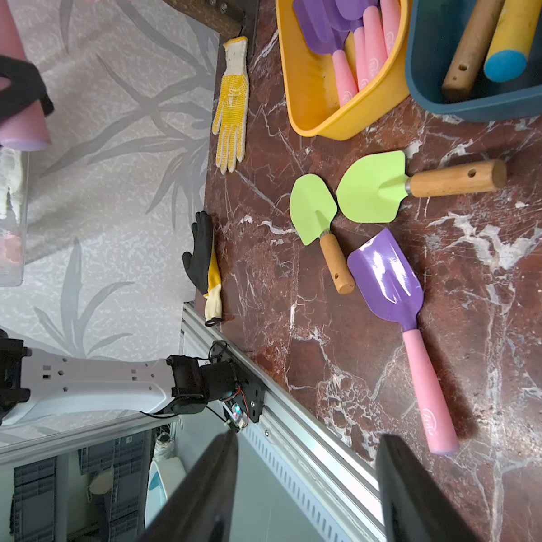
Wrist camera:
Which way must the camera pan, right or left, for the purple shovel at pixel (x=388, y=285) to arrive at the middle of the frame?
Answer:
right
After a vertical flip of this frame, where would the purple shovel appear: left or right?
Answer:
right
